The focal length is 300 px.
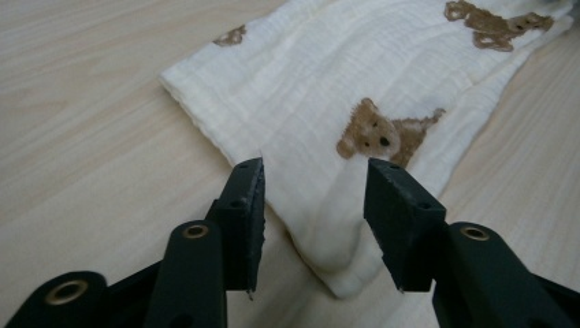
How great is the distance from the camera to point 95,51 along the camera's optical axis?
17.8 centimetres

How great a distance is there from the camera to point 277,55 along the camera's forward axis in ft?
0.620

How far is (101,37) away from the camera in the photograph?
185 millimetres

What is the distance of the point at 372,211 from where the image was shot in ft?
0.313

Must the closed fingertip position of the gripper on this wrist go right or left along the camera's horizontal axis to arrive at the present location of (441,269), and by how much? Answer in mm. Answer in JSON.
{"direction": "right", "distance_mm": 26}

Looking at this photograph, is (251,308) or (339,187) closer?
(251,308)

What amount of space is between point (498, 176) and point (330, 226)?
0.312 feet

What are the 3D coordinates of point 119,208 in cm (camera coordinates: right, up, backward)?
(-7.3, -1.9, -12.7)

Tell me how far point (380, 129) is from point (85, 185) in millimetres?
146

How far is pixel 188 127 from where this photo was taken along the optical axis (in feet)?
0.502

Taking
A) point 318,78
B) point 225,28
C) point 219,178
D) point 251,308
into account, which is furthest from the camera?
point 225,28

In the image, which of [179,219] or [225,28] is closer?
[179,219]

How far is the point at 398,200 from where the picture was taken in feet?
0.258

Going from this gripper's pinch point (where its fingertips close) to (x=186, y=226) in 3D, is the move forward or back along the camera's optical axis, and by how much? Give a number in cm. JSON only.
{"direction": "back", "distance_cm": 4.3}

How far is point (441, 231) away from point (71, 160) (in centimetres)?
15.4

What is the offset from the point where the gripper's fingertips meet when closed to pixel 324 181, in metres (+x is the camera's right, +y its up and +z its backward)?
(0.007, -0.001, -0.029)

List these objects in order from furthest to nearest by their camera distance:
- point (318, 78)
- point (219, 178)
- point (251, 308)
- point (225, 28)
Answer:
1. point (225, 28)
2. point (318, 78)
3. point (219, 178)
4. point (251, 308)

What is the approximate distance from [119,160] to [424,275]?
13.5 cm

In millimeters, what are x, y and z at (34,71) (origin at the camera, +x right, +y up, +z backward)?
(-143, 52, -165)

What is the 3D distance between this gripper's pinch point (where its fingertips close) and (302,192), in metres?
0.026

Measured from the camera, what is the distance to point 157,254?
11.8cm

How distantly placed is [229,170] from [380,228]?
0.079 meters

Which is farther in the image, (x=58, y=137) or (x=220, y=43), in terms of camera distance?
(x=220, y=43)

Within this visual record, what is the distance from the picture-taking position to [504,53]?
0.209 meters

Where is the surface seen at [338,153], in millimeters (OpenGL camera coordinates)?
(25, 5, -151)

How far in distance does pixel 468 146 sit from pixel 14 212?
217mm

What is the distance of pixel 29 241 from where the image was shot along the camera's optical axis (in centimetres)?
11.7
